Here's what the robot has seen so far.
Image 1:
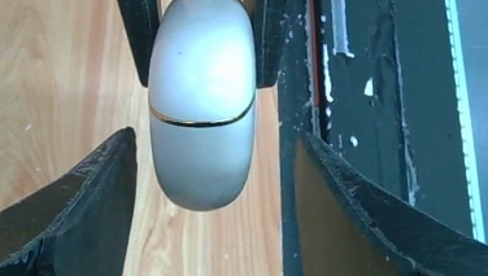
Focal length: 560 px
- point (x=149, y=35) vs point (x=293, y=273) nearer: point (x=149, y=35)
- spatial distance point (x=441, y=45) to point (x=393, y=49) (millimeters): 46
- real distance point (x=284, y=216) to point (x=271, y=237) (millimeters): 17
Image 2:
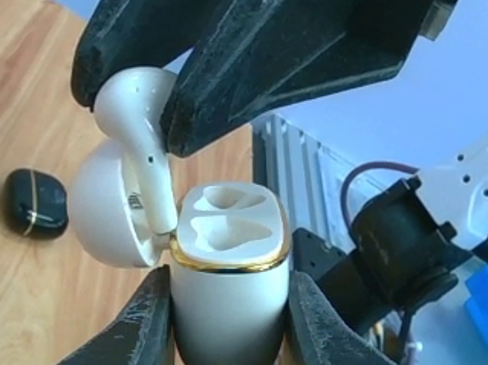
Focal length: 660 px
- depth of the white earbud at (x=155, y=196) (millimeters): 115
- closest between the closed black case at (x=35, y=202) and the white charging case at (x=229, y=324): white charging case
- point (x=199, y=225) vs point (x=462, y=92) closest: point (x=199, y=225)
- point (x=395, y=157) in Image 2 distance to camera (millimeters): 874
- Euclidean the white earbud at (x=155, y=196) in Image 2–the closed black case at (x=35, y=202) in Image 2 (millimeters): 345
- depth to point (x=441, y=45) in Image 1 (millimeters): 450
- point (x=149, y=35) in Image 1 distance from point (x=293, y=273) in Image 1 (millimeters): 272
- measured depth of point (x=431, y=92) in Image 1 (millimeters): 438
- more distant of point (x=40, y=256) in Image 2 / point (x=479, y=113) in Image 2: point (x=479, y=113) in Image 2
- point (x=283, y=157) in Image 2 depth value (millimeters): 768
